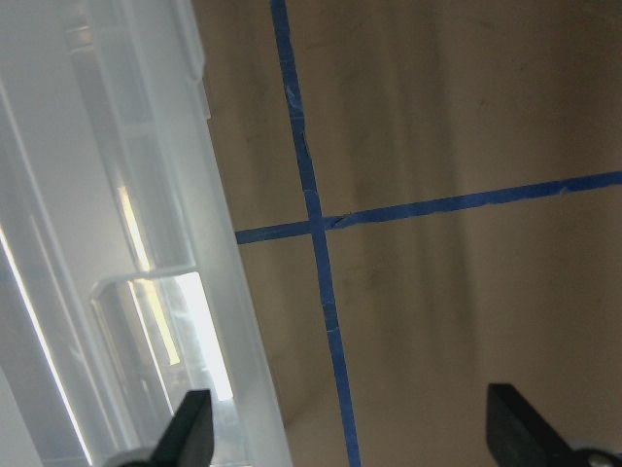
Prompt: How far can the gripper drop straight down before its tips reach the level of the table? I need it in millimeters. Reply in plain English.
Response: The fingertips are 175 millimeters off the table.

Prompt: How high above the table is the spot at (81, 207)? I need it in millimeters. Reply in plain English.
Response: Measured up from the table, the spot at (81, 207) is at 20 millimeters.

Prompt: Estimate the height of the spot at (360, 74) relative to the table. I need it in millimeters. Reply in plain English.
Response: The spot at (360, 74) is 0 millimeters above the table.

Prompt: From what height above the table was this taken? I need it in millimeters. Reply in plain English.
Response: The lens's height over the table is 314 millimeters.

